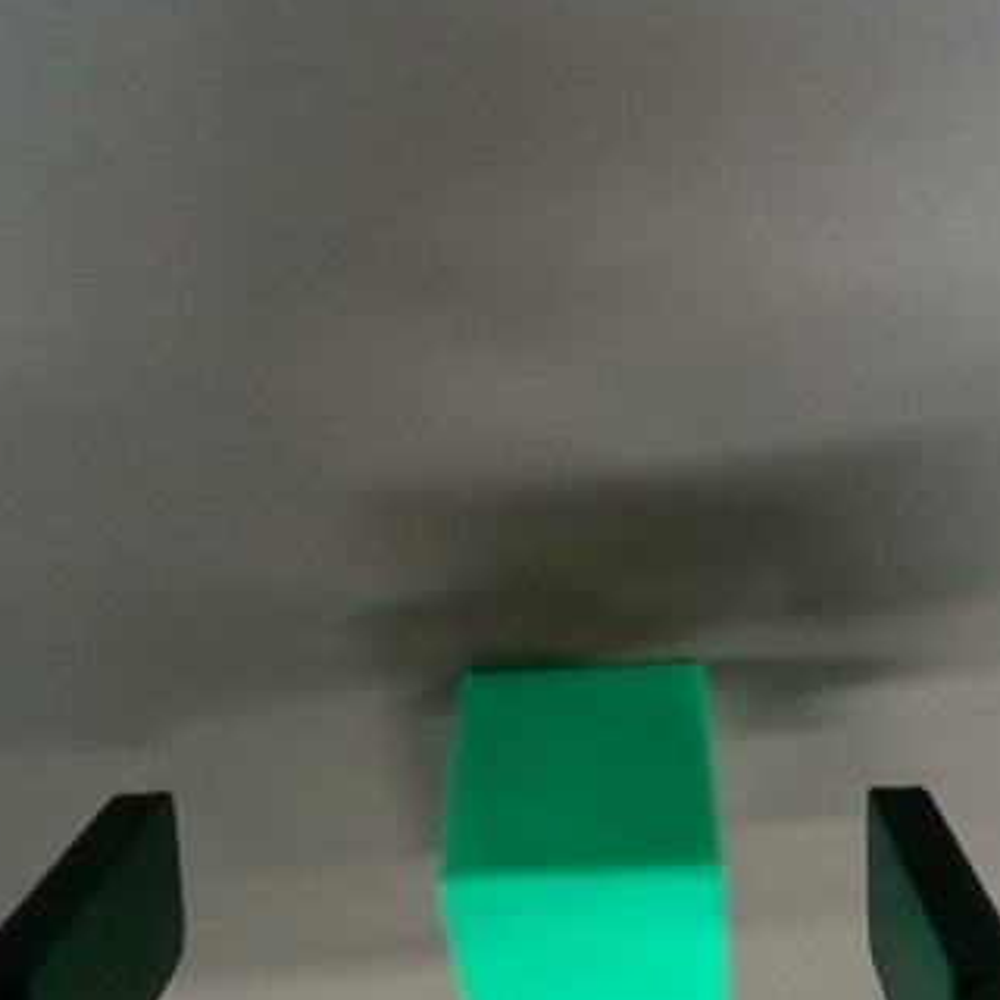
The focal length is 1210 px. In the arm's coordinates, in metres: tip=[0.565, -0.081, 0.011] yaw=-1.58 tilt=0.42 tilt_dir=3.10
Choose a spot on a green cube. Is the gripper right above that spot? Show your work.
Green cube: pixel (585, 895)
Where the gripper would land: (525, 810)
Gap right in the picture ≈ 0.008 m
Gap up in the picture ≈ 0.001 m
Picture right, in the arm's axes = (cos(yaw), sin(yaw)) = (cos(-1.58), sin(-1.58)) = (-0.009, -1.000)
Picture up, in the arm's axes = (-sin(yaw), cos(yaw)) = (1.000, -0.009)
Move = gap right × picture right + gap up × picture up = 0.008 × (-0.009, -1.000) + 0.001 × (1.000, -0.009) = (0.001, -0.008) m
New position = tip + move = (0.565, -0.081) + (0.001, -0.008) = (0.566, -0.089) m
Length of the move = √(0.001² + (-0.008)²) = 0.008 m
Lined up (within 0.02 m)? 0.008 < 0.02, so yes
